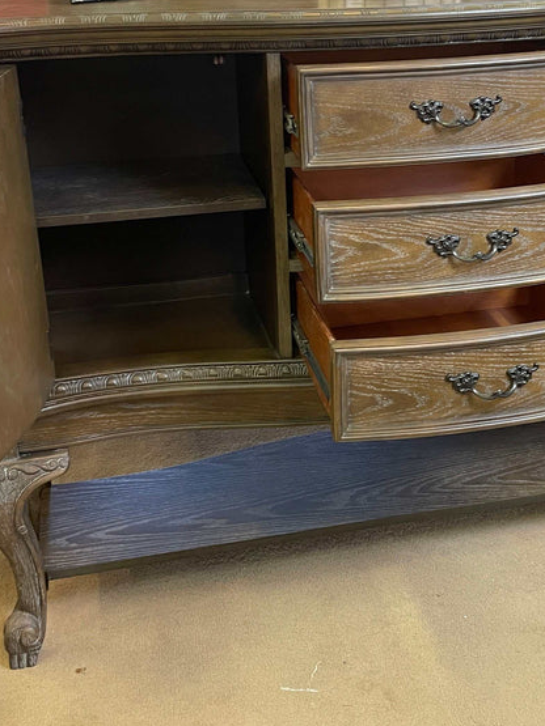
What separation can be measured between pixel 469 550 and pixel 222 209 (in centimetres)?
75

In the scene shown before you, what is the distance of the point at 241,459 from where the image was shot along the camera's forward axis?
1765 mm

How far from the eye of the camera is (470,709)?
1.39m

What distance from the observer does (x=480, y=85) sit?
4.07 ft

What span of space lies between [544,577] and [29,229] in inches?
38.6

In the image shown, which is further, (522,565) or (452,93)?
(522,565)

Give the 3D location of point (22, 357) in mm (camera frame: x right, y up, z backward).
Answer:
(-318, 9, -1314)

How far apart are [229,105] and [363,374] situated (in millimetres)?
613

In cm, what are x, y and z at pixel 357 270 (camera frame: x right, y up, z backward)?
(11, 12, -127)

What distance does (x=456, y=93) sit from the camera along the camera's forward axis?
1239 millimetres

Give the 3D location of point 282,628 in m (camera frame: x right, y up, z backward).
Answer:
(0.02, -0.40, -1.57)

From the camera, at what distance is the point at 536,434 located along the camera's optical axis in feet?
5.84

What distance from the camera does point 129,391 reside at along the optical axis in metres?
1.46

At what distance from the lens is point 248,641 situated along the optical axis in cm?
155

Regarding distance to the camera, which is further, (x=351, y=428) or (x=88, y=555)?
(x=88, y=555)

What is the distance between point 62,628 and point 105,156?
29.5 inches

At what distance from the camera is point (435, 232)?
4.17 ft

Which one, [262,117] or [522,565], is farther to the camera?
[522,565]

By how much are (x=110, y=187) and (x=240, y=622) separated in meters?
0.70

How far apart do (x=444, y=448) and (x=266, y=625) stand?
44 cm

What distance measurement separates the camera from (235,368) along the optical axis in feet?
4.86
